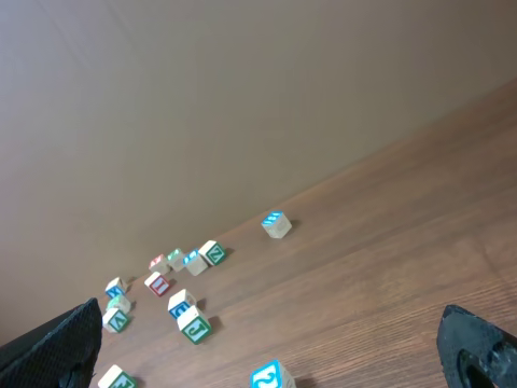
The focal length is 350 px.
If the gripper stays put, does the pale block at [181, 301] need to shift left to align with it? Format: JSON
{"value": false}
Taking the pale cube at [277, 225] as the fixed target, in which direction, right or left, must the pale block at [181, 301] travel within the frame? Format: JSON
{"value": "right"}
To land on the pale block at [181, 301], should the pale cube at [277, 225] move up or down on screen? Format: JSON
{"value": "down"}
